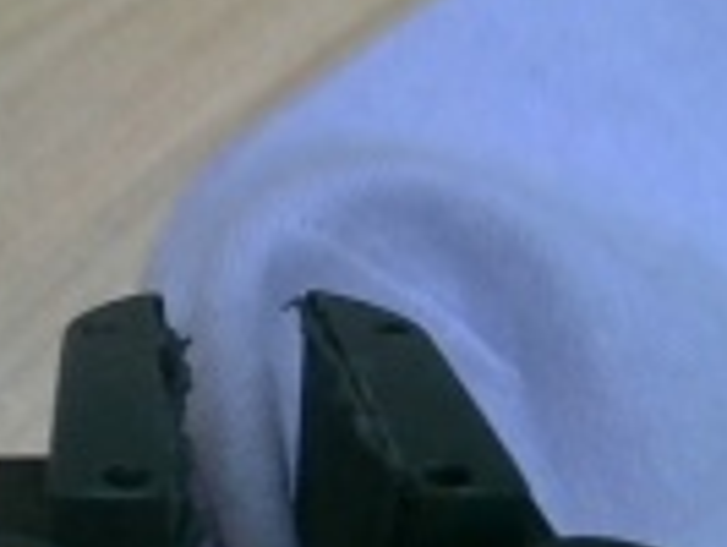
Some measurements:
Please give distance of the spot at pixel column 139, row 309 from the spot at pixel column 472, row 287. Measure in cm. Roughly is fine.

4 cm

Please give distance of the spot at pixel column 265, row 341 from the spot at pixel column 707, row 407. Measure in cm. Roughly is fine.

5 cm

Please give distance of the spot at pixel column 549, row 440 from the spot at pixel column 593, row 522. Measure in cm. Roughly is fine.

1 cm

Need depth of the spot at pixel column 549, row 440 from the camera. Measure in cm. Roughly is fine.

13 cm

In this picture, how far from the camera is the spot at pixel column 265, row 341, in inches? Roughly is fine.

5 in

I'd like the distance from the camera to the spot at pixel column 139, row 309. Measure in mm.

104 mm

